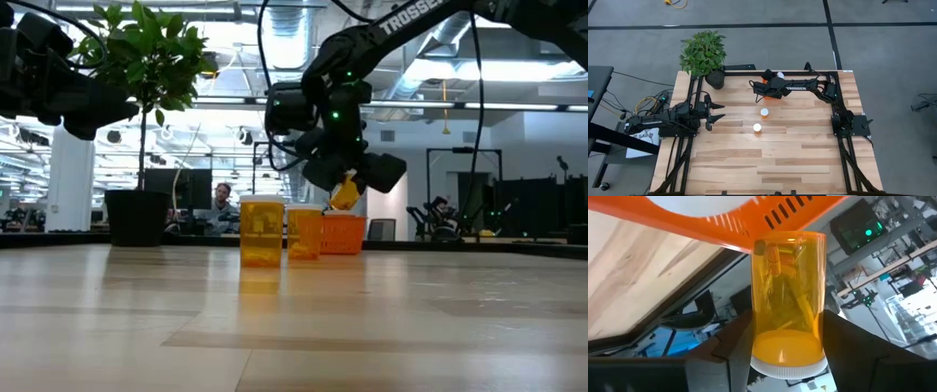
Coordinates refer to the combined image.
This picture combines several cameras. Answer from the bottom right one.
What is the longest dimension of the amber bottle @ [787, 299], in mm? Tell me briefly. around 66 millimetres
I'm about to grab the amber bottle @ [787, 299]. How wide is it, in mm? Tell me briefly. Around 35 millimetres, I'd say.
The amber bottle @ [787, 299] is how far from the camera, in mm? Tell me briefly. Depth: 90 millimetres.
